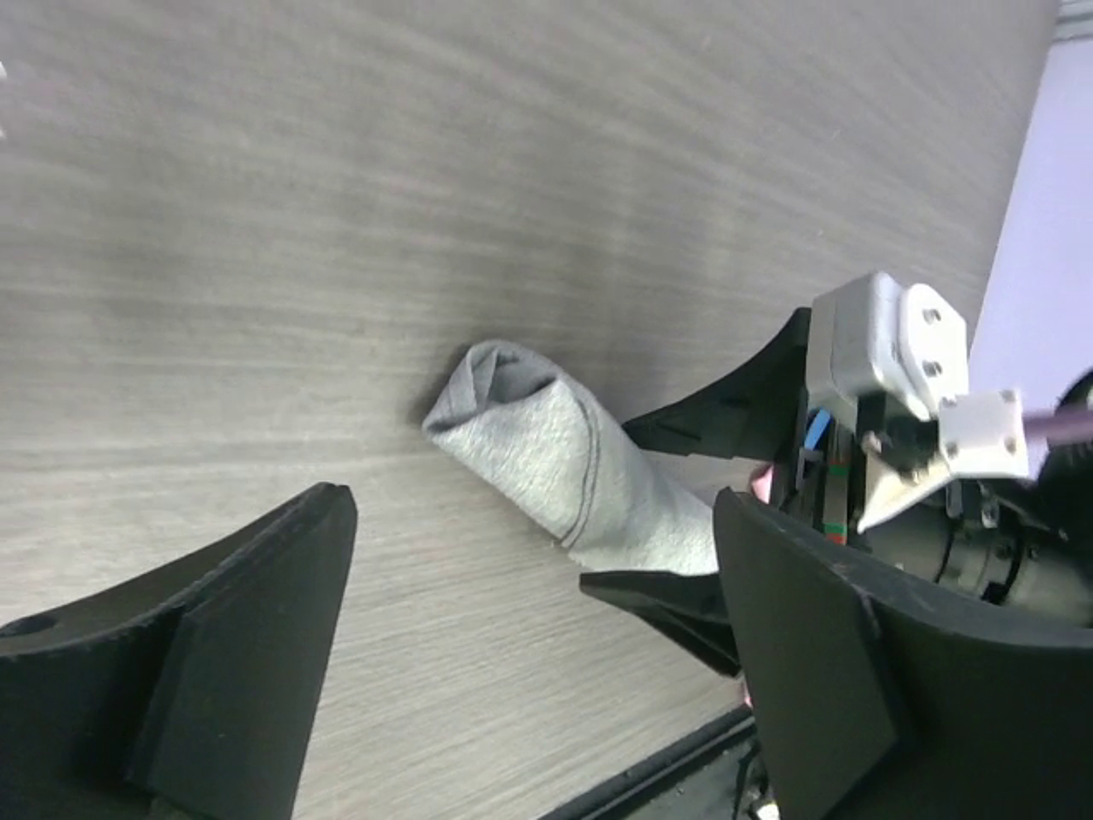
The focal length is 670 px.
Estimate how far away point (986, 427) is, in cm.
18.1
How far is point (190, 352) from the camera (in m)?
0.209
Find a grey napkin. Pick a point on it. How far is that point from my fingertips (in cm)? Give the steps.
Where the fingertips would meet: pixel (533, 496), depth: about 14.9 cm
Grey napkin: pixel (530, 427), depth: about 26.1 cm
Forward = object depth - fingertip depth = 26.1 - 14.9 = 11.2 cm
Right of the fingertips: about -0.4 cm
Down from the fingertips: about -1.3 cm
Distance = sqrt(forward^2 + right^2 + down^2) = sqrt(11.2^2 + (-0.4)^2 + (-1.3)^2) = 11.3 cm
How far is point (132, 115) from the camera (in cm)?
18.5
